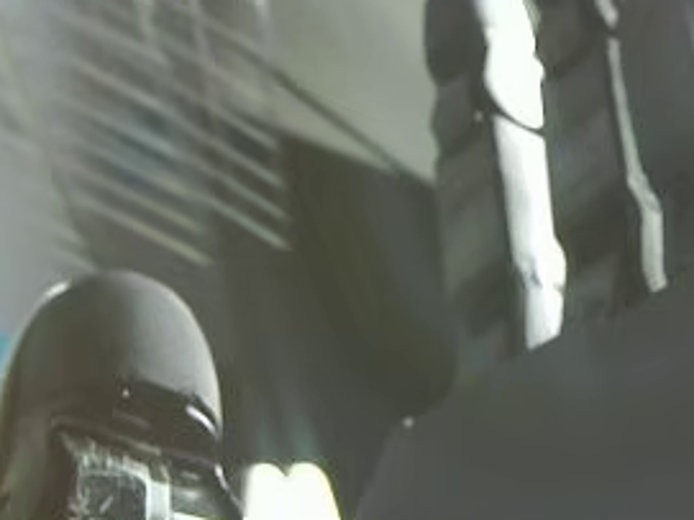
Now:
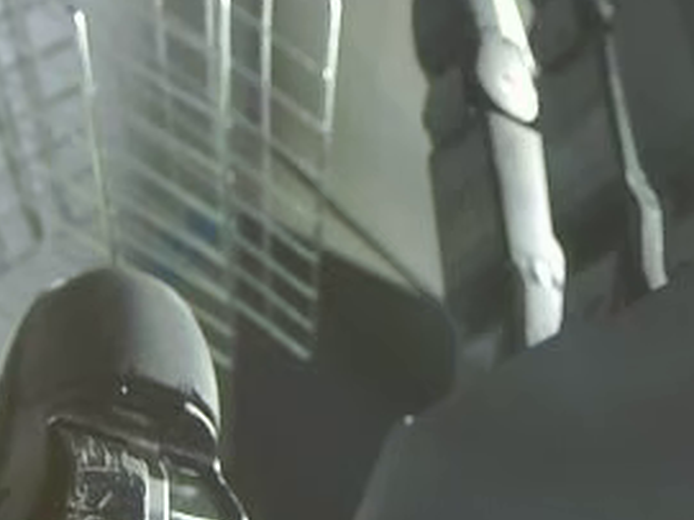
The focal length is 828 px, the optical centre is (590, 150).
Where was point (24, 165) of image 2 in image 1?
out of view
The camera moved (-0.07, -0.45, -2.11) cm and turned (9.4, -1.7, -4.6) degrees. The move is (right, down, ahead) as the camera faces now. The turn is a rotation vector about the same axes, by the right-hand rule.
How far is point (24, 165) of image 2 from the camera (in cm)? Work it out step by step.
Same point in image 1: out of view, so can't triangulate
Depth ≈ 38.1 cm
